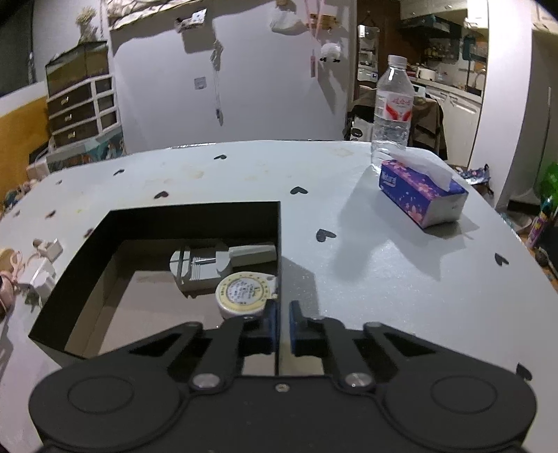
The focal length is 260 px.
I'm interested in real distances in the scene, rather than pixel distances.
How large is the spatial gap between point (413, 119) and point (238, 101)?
78.5cm

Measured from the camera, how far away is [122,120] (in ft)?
3.399

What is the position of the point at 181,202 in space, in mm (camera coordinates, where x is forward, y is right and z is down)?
(379, -162, -61)

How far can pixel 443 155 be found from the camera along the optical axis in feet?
3.362

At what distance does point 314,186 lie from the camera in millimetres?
407

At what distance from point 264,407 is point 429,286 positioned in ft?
0.821

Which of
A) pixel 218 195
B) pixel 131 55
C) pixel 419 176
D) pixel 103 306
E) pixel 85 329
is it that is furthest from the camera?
pixel 131 55

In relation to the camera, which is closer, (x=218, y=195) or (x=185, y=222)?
(x=185, y=222)

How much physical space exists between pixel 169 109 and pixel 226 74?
32.1 centimetres

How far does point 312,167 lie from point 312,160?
1.38 inches

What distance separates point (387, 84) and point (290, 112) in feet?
2.568

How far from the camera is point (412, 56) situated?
2260 millimetres

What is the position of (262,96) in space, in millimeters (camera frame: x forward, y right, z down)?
(1011, -98, -641)

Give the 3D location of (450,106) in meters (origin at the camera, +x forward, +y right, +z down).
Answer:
(1.563, 1.331, -1.086)

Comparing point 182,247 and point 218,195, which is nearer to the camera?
point 182,247

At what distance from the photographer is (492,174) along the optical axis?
122.3cm

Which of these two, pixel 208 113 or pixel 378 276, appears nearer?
pixel 378 276

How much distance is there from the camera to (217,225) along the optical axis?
0.853 ft

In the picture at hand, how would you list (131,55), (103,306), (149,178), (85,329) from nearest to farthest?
(85,329), (103,306), (149,178), (131,55)

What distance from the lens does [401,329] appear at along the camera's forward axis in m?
0.206

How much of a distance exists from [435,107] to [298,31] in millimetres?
669

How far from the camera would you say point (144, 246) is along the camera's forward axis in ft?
0.894

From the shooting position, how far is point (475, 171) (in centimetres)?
132.4
